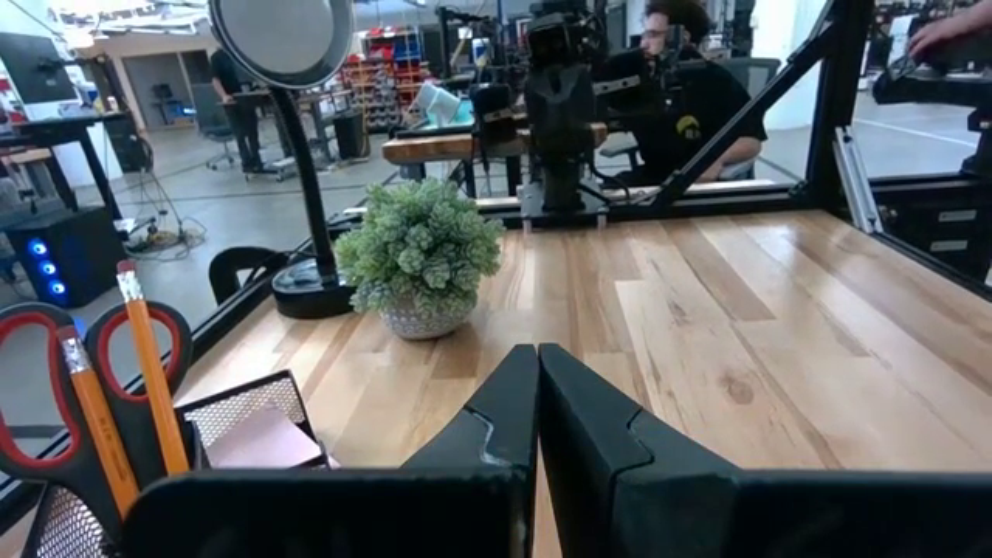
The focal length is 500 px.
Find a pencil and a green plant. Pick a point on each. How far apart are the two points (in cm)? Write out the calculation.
Pencil: at (149, 357), depth ≈ 21.2 cm
Green plant: at (419, 256), depth ≈ 39.6 cm
Gap across the image ≈ 10.1 cm
Depth gap = 39.6 - 21.2 = 18.4 cm
Total distance = sqrt(gap across the image^2 + depth gap^2) = sqrt(10.1^2 + 18.4^2) = 21.0 cm
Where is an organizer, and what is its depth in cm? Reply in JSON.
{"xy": [214, 417], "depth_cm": 32.8}
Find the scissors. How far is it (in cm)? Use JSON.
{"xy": [73, 470], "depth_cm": 19.9}
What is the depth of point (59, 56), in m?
3.38
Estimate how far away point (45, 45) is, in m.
3.30
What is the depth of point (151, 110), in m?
4.77
